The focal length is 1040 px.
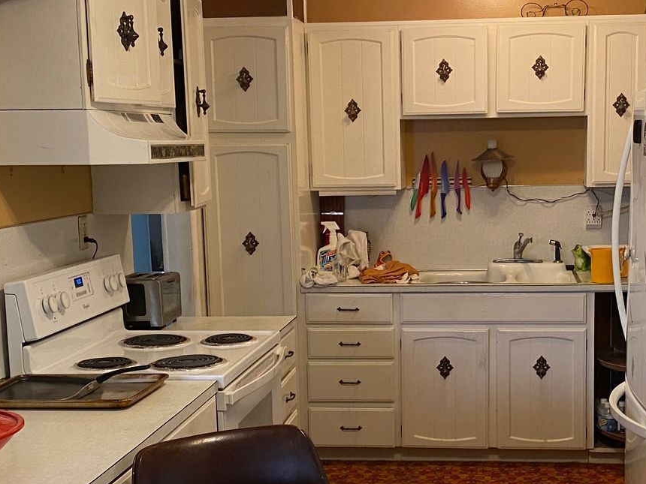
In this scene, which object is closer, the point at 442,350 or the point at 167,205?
the point at 167,205

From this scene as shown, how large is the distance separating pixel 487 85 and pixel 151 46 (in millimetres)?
2024

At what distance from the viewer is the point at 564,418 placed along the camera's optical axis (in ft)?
15.7

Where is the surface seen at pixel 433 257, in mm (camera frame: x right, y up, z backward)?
(584, -80, -5445)

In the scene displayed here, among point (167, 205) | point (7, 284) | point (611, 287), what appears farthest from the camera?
point (611, 287)

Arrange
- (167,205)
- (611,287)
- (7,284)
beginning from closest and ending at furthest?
1. (7,284)
2. (167,205)
3. (611,287)

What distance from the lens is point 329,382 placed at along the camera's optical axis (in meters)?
5.01

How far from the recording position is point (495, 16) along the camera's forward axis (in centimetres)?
514

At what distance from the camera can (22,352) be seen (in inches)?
122

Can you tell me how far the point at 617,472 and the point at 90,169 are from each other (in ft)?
8.98

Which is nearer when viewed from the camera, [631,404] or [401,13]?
[631,404]

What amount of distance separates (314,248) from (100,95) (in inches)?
91.3

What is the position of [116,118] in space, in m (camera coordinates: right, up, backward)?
(-0.62, 0.37, -3.24)

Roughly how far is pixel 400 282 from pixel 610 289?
3.26 feet

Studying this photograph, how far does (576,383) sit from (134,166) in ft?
7.50

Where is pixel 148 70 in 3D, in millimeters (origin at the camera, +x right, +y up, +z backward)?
(-554, 544, -3462)

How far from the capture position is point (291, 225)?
489cm

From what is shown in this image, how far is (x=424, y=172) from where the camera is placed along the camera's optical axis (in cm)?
542

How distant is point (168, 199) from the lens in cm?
373

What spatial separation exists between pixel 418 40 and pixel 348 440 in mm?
1956

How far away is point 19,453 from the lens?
2310 mm

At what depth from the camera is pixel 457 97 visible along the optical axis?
504 centimetres

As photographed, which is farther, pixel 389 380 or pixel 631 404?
pixel 389 380
